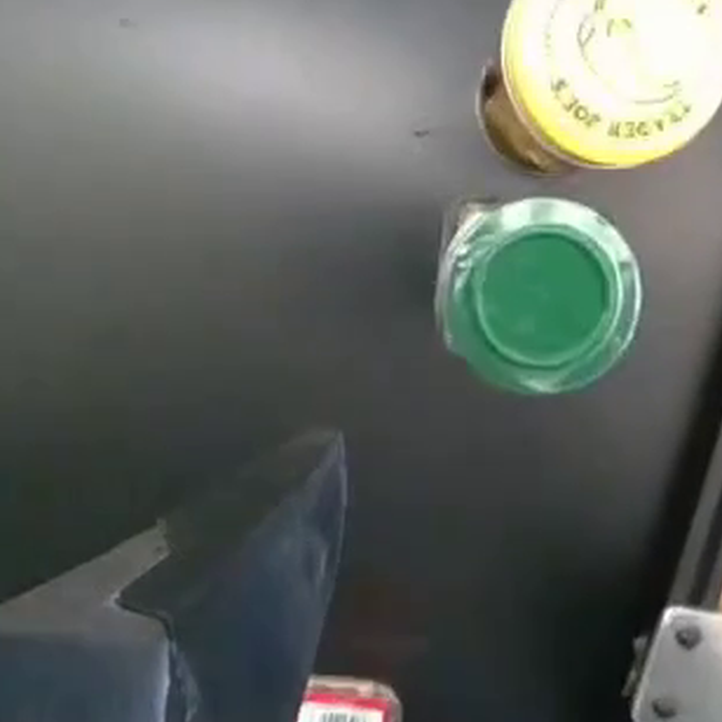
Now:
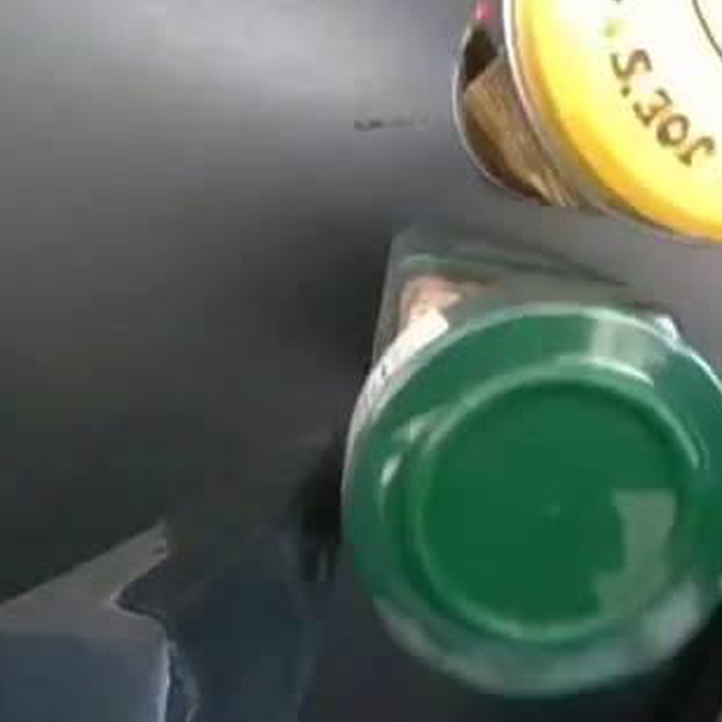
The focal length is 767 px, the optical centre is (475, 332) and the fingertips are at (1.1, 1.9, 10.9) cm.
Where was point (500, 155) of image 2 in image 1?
[509, 143]
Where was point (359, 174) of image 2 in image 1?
[418, 168]
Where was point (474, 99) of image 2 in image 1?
[491, 110]
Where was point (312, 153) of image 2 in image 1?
[387, 157]
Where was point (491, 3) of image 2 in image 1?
[495, 58]
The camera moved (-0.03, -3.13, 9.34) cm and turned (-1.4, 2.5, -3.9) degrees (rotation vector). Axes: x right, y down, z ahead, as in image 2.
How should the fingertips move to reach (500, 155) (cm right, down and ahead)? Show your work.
In image 1: (509, 143)
Lens distortion: small
Corrected for the turn = (509, 143) rotated by (1.4, -2.5, 3.9) degrees = (489, 125)
Shift in y = 125 - 155 = -30 px
Pixels from centre = 125 - 332 = -207 px
Depth = (focal length · move down - pixels from centre · move ahead) / shift = (767 · (-3.13) - (-207) · 9.34) / (-30) = (-2400.71 - (-1933.38)) / (-30) = -467.33 / (-30) = 15.6 cm
Right of the camera = (x - centre x) · depth / focal length = (500 - 475) · 15.6 / 767 = 0.5 cm
Down from the camera = (y - centre y) · depth / focal length = (155 - 332) · 15.6 / 767 = -3.6 cm
Offset = (right, down, depth) - fingertips = (0.5, -3.6, 15.6) - (1.1, 1.9, 10.9) = (-0.6, -5.5, 4.7) cm
Is that point where the fingertips would close? no
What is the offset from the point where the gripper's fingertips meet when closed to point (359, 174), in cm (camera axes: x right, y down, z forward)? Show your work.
In image 1: (418, 168)
Lens distortion: small
Corrected for the turn = (418, 168) rotated by (1.4, -2.5, 3.9) degrees = (396, 143)
Shift in x = 396 - 359 = 37 px
Pixels from centre = 396 - 475 = -79 px
Depth = (focal length · move right - pixels from centre · move ahead) / shift = (767 · (-0.03) - (-79) · 9.34) / 37 = (-23.01 - (-737.86)) / 37 = 714.85 / 37 = 19.3 cm
Right of the camera = (x - centre x) · depth / focal length = (359 - 475) · 19.3 / 767 = -2.9 cm
Down from the camera = (y - centre y) · depth / focal length = (174 - 332) · 19.3 / 767 = -4.0 cm
Offset = (right, down, depth) - fingertips = (-2.9, -4.0, 19.3) - (1.1, 1.9, 10.9) = (-4.0, -5.9, 8.4) cm
Is that point where the fingertips would close? no
